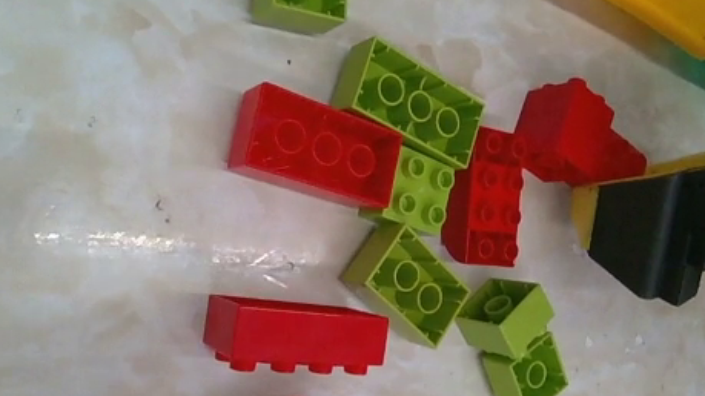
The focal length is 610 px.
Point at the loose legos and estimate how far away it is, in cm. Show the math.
Pixel: (421, 194)
Edges: (401, 222), (430, 156)
Span in pixels = sqrt((430 - 401)**2 + (222 - 156)**2) = 72 px
Actual span ~ 3.1 cm
Depth = focal length * actual span / span in pixels = 610 * 3.1 / 72 = 26.3 cm
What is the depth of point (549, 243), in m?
0.33
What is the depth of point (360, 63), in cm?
24.4
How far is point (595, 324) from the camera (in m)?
0.35
